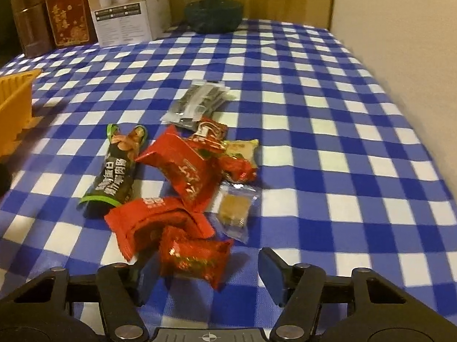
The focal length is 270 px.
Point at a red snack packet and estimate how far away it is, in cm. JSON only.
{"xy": [202, 258], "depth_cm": 16.2}
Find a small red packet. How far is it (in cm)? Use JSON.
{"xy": [194, 176], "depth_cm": 20.0}
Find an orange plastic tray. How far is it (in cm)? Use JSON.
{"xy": [8, 106], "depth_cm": 26.0}
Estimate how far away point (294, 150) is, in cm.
25.1
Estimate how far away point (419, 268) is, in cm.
15.6
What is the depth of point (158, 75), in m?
0.383
